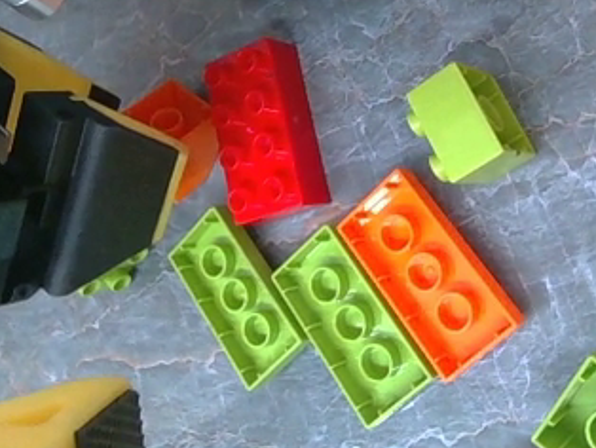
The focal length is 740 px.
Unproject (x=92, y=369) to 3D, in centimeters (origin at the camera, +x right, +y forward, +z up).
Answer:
(-9.2, 35.5, -6.4)

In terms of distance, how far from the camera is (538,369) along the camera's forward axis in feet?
0.770

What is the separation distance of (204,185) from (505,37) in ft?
0.457

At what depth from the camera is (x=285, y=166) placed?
265mm

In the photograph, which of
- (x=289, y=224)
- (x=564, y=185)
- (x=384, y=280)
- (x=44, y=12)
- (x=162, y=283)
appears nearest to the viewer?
(x=44, y=12)

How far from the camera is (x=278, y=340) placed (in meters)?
0.283

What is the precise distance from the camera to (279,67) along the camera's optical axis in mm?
271

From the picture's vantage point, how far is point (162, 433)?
0.331 metres

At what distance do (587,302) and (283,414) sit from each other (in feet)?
0.411

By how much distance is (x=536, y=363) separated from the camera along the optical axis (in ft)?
0.771

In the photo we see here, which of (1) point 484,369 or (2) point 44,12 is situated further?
(1) point 484,369

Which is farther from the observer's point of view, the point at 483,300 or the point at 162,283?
the point at 162,283

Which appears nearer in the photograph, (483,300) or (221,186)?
(483,300)

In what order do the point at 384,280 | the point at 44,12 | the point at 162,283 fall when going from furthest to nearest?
the point at 162,283 → the point at 384,280 → the point at 44,12

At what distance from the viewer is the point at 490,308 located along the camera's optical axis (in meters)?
0.232

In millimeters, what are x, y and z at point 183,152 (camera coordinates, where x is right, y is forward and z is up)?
(-37, 248, 24)

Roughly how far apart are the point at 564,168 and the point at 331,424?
127 millimetres

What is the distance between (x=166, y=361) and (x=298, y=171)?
0.113 metres

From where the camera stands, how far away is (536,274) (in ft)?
0.765

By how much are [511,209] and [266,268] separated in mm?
96

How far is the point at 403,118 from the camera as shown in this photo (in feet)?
0.848

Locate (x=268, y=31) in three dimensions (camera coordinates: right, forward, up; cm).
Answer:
(-1.2, 29.1, 7.7)

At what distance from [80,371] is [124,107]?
4.81 inches
